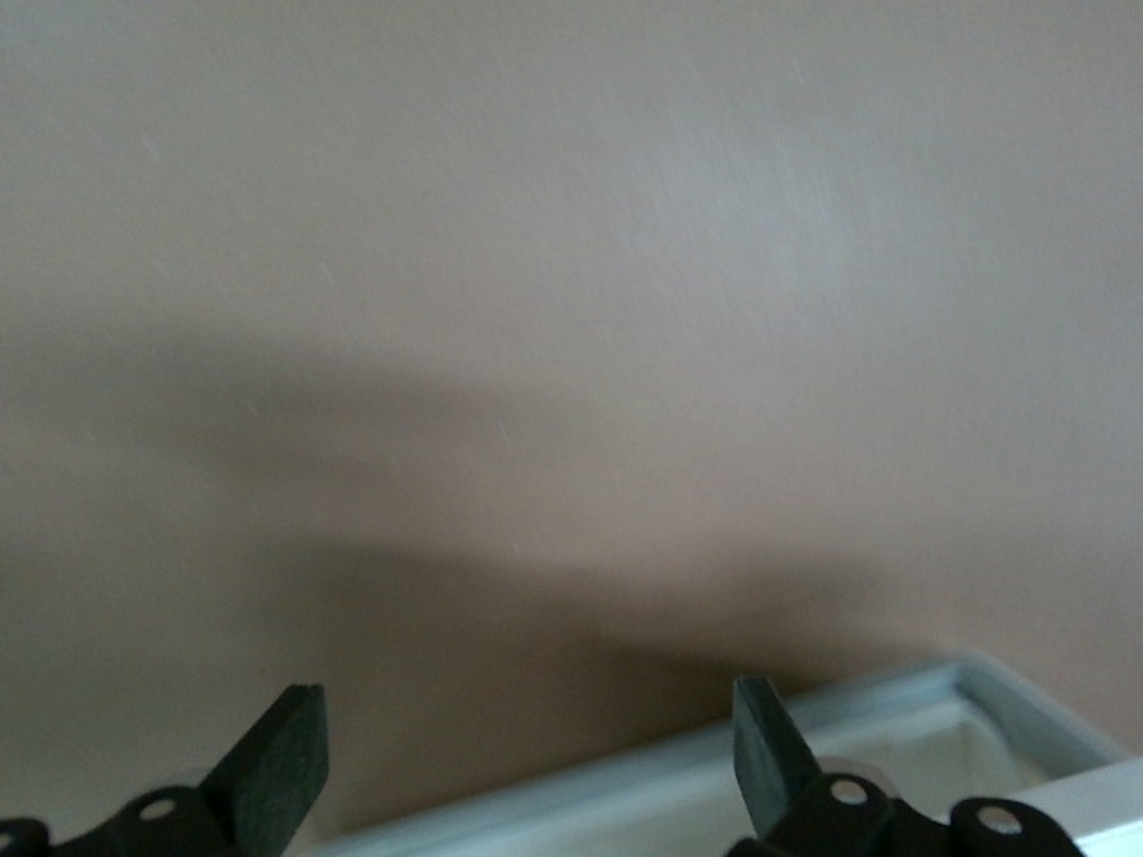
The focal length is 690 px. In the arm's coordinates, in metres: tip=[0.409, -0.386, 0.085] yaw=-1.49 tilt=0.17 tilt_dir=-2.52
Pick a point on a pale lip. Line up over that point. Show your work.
Pale lip: at (838, 734)
Spot straight below the gripper: (526, 548)
Gap right in the image: about 0.109 m
Gap up in the image: about -0.066 m
Image right, in the arm's axes = (cos(yaw), sin(yaw)) = (cos(-1.49), sin(-1.49)) = (0.081, -0.997)
Image up, in the arm's axes = (-sin(yaw), cos(yaw)) = (0.997, 0.081)
Move = gap right * image right + gap up * image up = 0.109 * (0.081, -0.997) + (-0.066) * (0.997, 0.081) = (-0.057, -0.114) m
Target = tip + move = (0.409, -0.386) + (-0.057, -0.114) = (0.352, -0.500) m
Length of the move = sqrt((-0.057)^2 + (-0.114)^2) = 0.127 m
Already lined up (within 0.02 m)? 0.127 >= 0.02, so no
